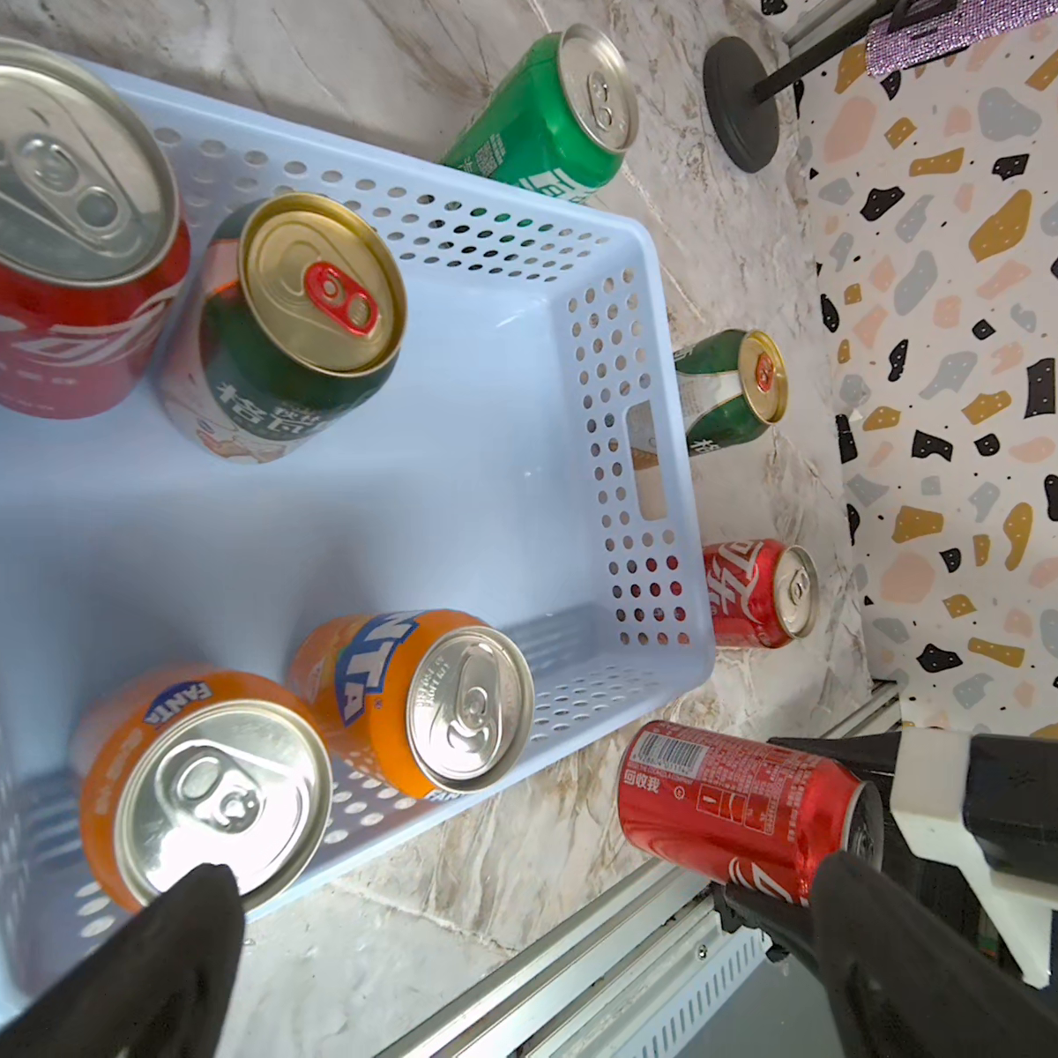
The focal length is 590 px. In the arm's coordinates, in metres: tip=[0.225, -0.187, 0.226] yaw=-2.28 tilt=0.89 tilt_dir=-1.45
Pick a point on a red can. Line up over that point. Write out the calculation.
Red can: pixel (743, 809)
Where the gripper would land: (302, 779)
Offset right in the image ≈ 0.190 m
Offset up in the image ≈ -0.035 m
Image right, in the arm's axes = (cos(yaw), sin(yaw)) = (cos(-2.28), sin(-2.28)) = (-0.651, -0.759)
Image up, in the arm's axes = (-sin(yaw), cos(yaw)) = (0.759, -0.651)
Move = offset right · image right + offset up · image up = 0.190 · (-0.651, -0.759) + (-0.035) · (0.759, -0.651) = (-0.150, -0.121) m
Target = tip + move = (0.225, -0.187) + (-0.150, -0.121) = (0.075, -0.308) m
Distance to move = √((-0.150)² + (-0.121)²) = 0.193 m
Lined up before moving (within 0.02 m)? 0.193 ≥ 0.02, so no
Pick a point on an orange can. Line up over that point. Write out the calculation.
Orange can: pixel (414, 685)
Where the gripper would land: (302, 779)
Offset right in the image ≈ 0.036 m
Offset up in the image ≈ 0.023 m
Image right, in the arm's axes = (cos(yaw), sin(yaw)) = (cos(-2.28), sin(-2.28)) = (-0.651, -0.759)
Image up, in the arm's axes = (-sin(yaw), cos(yaw)) = (0.759, -0.651)
Move = offset right · image right + offset up · image up = 0.036 · (-0.651, -0.759) + 0.023 · (0.759, -0.651) = (-0.006, -0.042) m
Target = tip + move = (0.225, -0.187) + (-0.006, -0.042) = (0.219, -0.229) m
Distance to move = √((-0.006)² + (-0.042)²) = 0.042 m
Lined up before moving (within 0.02 m)? 0.042 ≥ 0.02, so no
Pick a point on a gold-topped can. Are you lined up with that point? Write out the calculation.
Gold-topped can: pixel (285, 343)
Where the gripper would land: (302, 779)
Offset right in the image ≈ -0.012 m
Offset up in the image ≈ 0.119 m
Image right, in the arm's axes = (cos(yaw), sin(yaw)) = (cos(-2.28), sin(-2.28)) = (-0.651, -0.759)
Image up, in the arm's axes = (-sin(yaw), cos(yaw)) = (0.759, -0.651)
Move = offset right · image right + offset up · image up = -0.012 · (-0.651, -0.759) + 0.119 · (0.759, -0.651) = (0.098, -0.068) m
Target = tip + move = (0.225, -0.187) + (0.098, -0.068) = (0.323, -0.255) m
Distance to move = √(0.098² + (-0.068)²) = 0.119 m
Lined up (within 0.02 m)? 0.119 ≥ 0.02, so no
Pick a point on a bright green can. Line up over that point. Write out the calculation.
Bright green can: pixel (549, 137)
Where the gripper would land: (302, 779)
Offset right in the image ≈ 0.103 m
Offset up in the image ≈ 0.252 m
Image right, in the arm's axes = (cos(yaw), sin(yaw)) = (cos(-2.28), sin(-2.28)) = (-0.651, -0.759)
Image up, in the arm's axes = (-sin(yaw), cos(yaw)) = (0.759, -0.651)
Move = offset right · image right + offset up · image up = 0.103 · (-0.651, -0.759) + 0.252 · (0.759, -0.651) = (0.124, -0.242) m
Target = tip + move = (0.225, -0.187) + (0.124, -0.242) = (0.349, -0.429) m
Distance to move = √(0.124² + (-0.242)²) = 0.272 m
Lined up before moving (within 0.02 m)? 0.272 ≥ 0.02, so no
